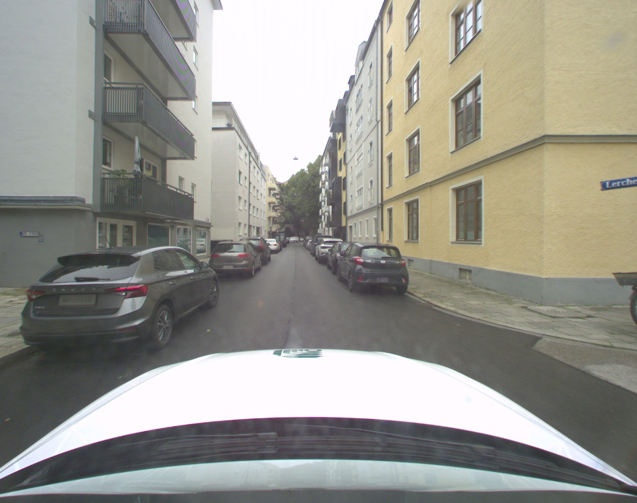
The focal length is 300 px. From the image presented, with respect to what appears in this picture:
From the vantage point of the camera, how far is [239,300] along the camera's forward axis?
24.1 feet

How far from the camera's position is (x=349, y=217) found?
31800mm

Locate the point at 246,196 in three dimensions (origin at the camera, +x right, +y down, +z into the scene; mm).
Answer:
(-8939, -6610, 35268)

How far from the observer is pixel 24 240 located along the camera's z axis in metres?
7.61

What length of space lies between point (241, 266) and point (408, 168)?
1020 cm

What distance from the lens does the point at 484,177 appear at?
9.58m

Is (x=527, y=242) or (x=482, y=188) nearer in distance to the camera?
(x=527, y=242)

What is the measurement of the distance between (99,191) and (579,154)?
12796mm

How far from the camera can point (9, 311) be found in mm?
5491

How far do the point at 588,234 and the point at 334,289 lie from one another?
6.30m

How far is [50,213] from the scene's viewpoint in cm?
765

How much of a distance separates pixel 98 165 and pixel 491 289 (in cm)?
1228

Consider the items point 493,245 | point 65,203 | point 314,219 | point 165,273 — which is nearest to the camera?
point 165,273

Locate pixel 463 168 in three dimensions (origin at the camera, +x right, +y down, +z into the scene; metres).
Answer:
(4.96, -2.88, 10.72)

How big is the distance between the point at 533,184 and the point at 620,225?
6.92 ft

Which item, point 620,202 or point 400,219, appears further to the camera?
point 400,219

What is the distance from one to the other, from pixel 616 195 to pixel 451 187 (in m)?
4.47

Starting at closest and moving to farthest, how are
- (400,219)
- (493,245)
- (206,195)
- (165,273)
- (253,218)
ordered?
(165,273), (493,245), (400,219), (206,195), (253,218)

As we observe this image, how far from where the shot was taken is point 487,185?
947 cm

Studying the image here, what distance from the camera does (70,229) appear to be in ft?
25.4

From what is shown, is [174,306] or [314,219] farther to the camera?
[314,219]

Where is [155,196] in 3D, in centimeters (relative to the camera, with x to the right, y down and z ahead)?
(-546, -182, 941)

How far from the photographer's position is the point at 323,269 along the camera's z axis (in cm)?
1520
